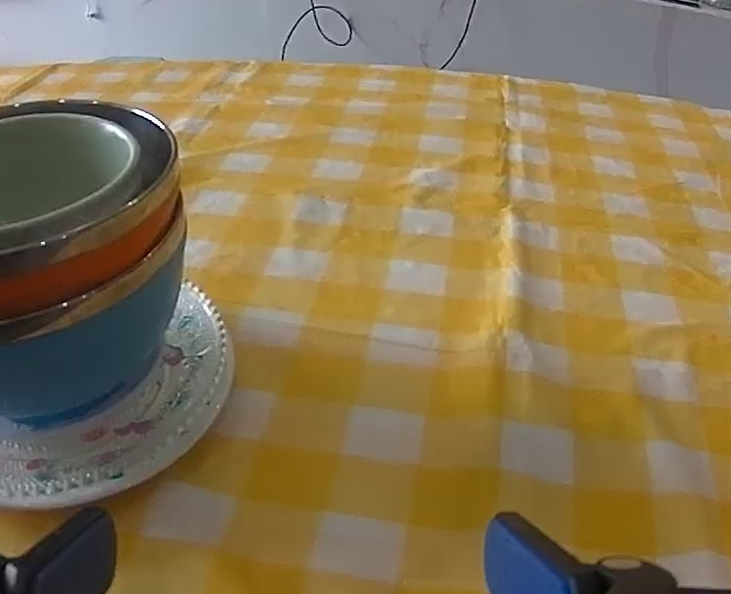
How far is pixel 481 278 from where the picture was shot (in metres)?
0.39

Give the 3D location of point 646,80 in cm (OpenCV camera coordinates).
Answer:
(67.7, -52.2, 161.0)

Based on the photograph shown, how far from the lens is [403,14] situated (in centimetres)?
161.4

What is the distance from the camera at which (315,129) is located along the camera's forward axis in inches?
21.57

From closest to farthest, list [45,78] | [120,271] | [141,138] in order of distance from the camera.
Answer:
[120,271]
[141,138]
[45,78]

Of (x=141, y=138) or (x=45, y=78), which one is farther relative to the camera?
(x=45, y=78)

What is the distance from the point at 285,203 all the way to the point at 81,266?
0.24 m

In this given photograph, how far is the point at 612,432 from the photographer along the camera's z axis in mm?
300

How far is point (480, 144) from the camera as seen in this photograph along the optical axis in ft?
1.75

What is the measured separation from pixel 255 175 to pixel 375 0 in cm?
128.0

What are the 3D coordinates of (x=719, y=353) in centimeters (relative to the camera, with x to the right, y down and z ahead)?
(18.4, 2.6, 34.5)

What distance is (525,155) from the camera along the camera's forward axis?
0.52m

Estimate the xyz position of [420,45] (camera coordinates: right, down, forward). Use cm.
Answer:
(13.6, -59.2, 165.0)

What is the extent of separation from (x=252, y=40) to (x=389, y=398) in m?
1.55

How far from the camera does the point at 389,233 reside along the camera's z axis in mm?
424

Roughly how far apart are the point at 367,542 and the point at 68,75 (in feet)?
1.98

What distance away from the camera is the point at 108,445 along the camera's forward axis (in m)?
0.27

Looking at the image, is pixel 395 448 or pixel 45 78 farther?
pixel 45 78

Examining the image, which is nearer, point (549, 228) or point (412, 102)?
point (549, 228)

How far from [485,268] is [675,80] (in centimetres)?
147.4

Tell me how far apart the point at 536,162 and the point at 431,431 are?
27.7cm

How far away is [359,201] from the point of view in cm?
45.5

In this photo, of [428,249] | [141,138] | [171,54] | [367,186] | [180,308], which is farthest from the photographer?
[171,54]
